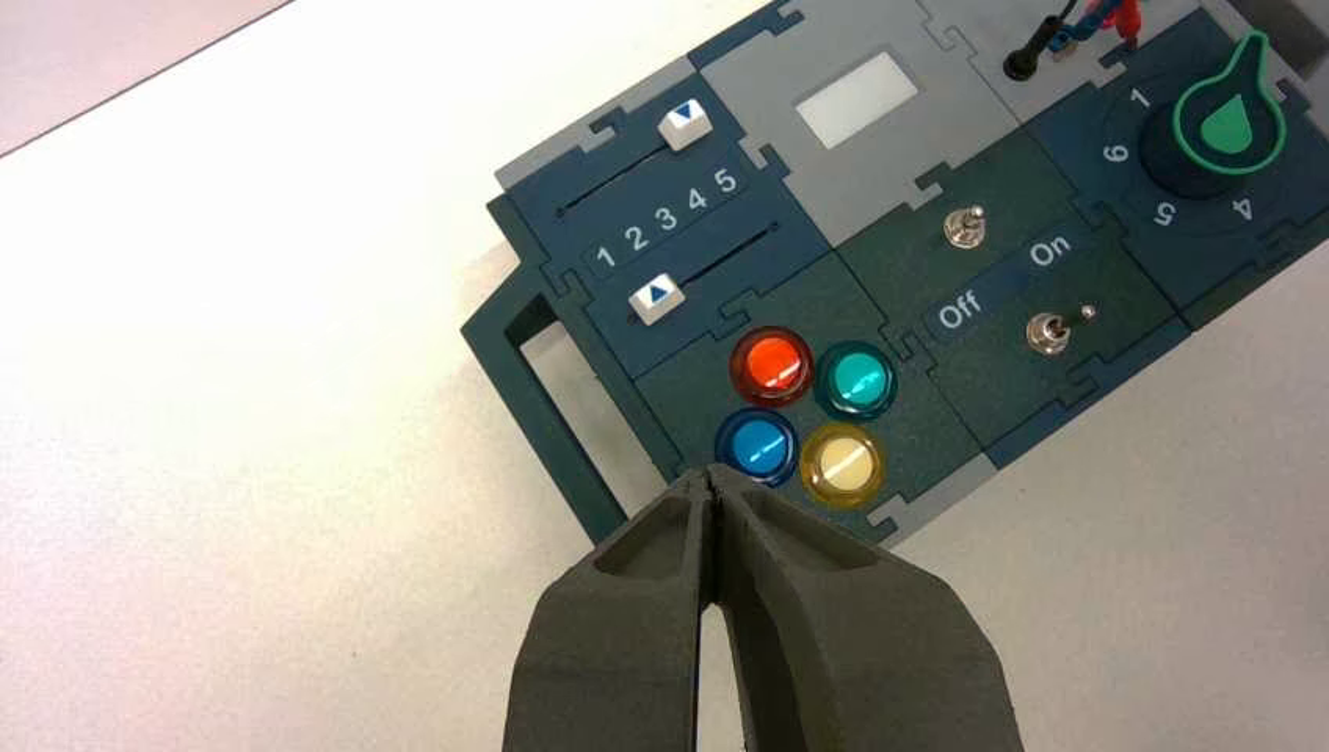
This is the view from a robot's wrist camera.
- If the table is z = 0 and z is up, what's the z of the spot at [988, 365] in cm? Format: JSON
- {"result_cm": 8.7}
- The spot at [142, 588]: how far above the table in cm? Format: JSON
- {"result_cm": 0.0}
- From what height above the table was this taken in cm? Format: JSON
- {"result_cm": 35.8}
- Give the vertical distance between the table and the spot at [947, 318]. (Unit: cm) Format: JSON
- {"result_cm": 8.7}
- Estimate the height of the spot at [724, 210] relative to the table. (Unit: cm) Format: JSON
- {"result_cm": 8.6}
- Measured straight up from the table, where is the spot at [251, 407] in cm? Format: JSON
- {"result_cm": 0.0}
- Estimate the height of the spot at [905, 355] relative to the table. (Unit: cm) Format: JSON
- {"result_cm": 8.7}
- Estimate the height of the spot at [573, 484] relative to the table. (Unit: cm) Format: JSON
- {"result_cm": 8.6}
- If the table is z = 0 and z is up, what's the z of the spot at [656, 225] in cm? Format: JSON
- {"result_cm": 8.6}
